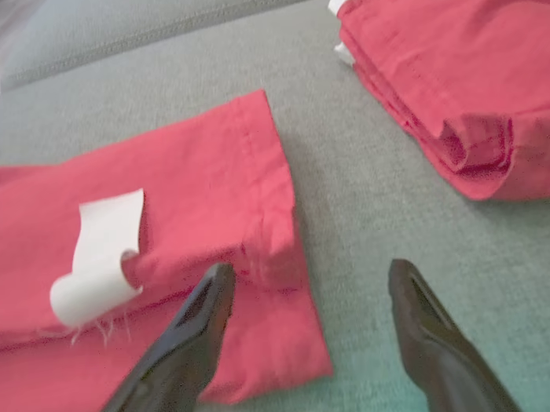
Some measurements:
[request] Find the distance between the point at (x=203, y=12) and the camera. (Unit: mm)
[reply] 485 millimetres
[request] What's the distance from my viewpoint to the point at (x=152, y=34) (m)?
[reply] 0.49 metres
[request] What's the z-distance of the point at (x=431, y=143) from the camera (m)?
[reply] 0.16 metres
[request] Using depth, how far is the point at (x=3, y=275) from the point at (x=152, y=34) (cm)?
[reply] 42 centimetres
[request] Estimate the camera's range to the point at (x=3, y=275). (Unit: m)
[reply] 0.15 metres
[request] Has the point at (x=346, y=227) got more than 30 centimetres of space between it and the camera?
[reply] Nope
